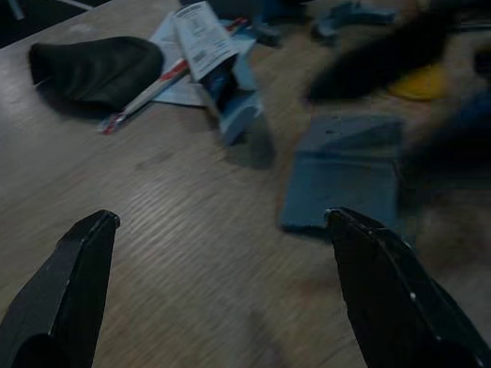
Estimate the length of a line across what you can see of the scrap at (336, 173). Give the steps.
Physical span ≈ 4.8 cm
Edges: (289, 171), (396, 176)
Apparent span = √((396 − 289)² + (176 − 171)²) = 107 px
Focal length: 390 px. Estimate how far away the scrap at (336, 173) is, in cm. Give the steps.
Distance from the camera = focal length × physical span / apparent span = 390 × 4.8 / 107 = 17.5 cm
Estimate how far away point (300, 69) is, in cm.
27.8
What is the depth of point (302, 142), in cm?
20.4
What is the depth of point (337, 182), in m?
0.181
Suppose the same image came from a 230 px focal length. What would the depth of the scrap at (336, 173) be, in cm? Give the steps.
Distance from the camera = focal length × physical span / apparent span = 230 × 4.8 / 107 = 10.3 cm
